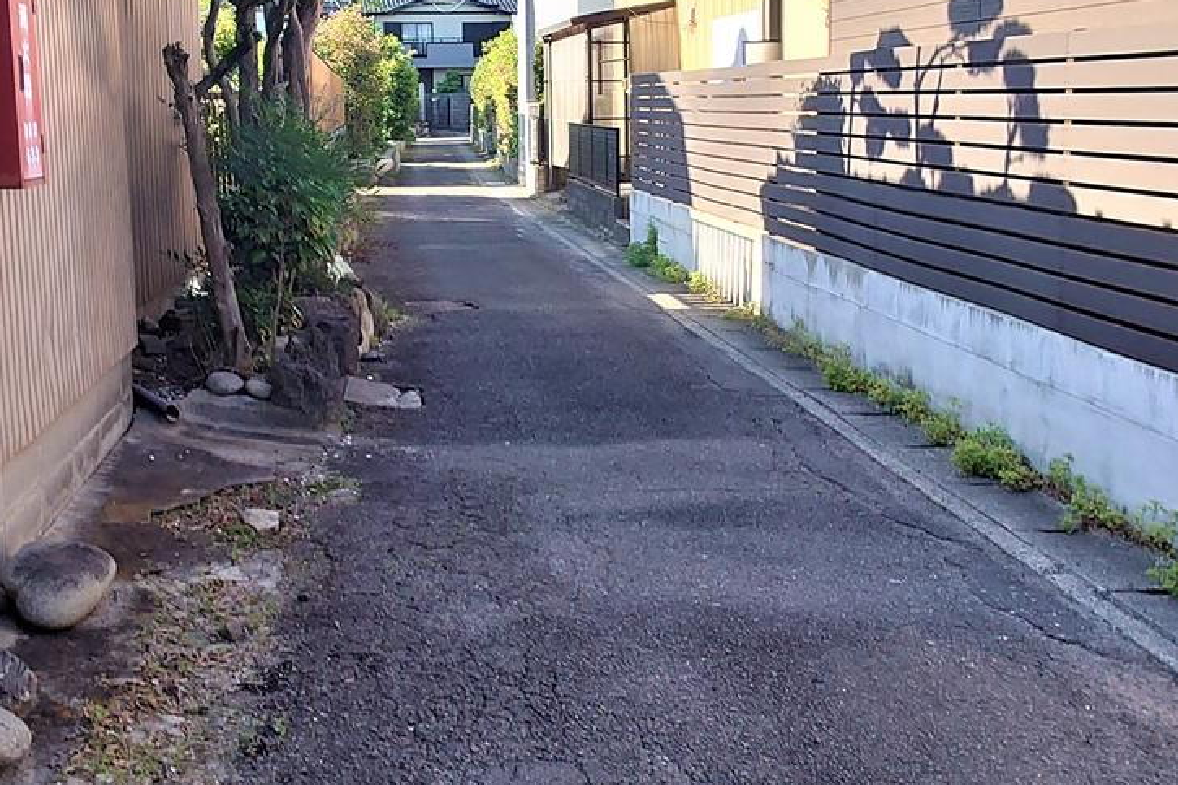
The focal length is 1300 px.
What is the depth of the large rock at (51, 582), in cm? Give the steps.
Edges: (0, 583), (115, 583)
Real span: about 35.5 cm
Apparent span = 115 - 0 = 115 px
Depth = focal length * real span / apparent span = 1300 * 35.5 / 115 = 401.3 cm
